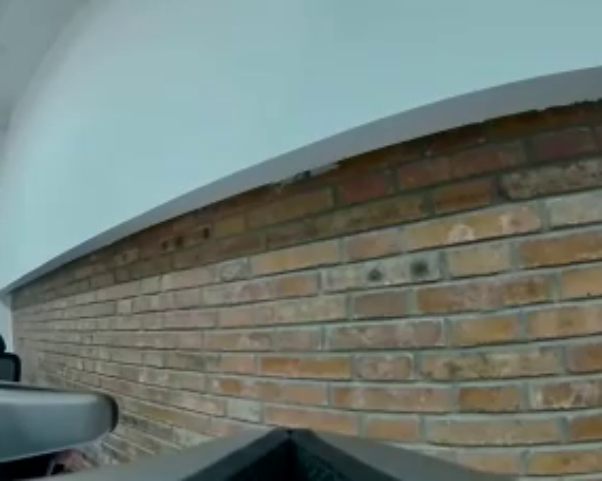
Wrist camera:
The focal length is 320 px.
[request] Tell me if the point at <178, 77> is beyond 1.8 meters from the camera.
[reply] No.
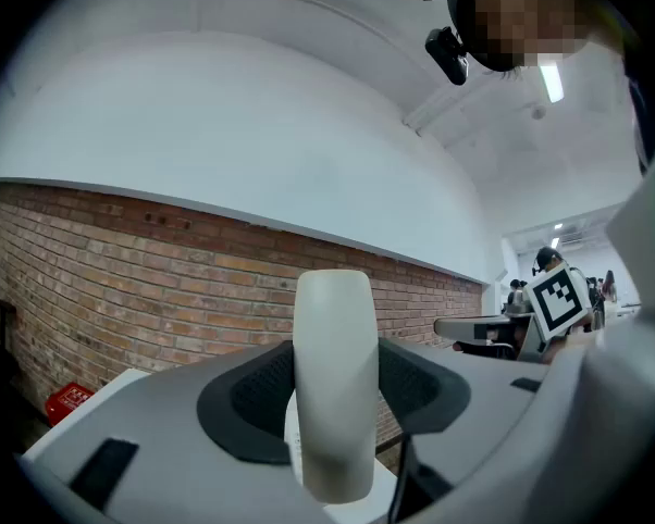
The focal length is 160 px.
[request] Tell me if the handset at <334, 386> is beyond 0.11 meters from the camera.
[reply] No.
